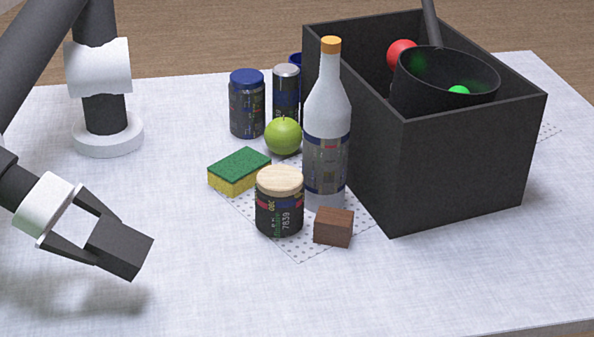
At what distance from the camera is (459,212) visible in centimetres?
119.9

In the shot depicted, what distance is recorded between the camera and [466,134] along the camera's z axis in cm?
110.6

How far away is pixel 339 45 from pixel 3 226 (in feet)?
2.02

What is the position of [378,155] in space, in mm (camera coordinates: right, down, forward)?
(130, -21, 1143)

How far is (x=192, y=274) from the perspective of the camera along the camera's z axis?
108.8cm

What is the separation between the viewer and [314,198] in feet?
3.94

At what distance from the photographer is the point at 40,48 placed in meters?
1.09

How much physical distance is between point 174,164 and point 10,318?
429 millimetres

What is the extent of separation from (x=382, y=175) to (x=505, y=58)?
29.86 inches

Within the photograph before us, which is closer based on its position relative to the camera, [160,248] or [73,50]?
[160,248]

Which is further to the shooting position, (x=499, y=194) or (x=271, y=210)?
(x=499, y=194)

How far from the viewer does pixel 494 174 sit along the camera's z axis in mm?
1181

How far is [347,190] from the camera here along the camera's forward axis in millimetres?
1275

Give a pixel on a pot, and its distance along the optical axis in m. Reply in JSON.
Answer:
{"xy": [439, 74], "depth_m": 1.260}

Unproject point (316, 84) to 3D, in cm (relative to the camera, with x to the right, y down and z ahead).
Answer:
(3.0, -13.0, 111.8)

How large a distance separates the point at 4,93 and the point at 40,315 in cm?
31.7

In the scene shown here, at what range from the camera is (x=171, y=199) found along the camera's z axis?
1.25m

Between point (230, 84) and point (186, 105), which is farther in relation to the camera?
point (186, 105)
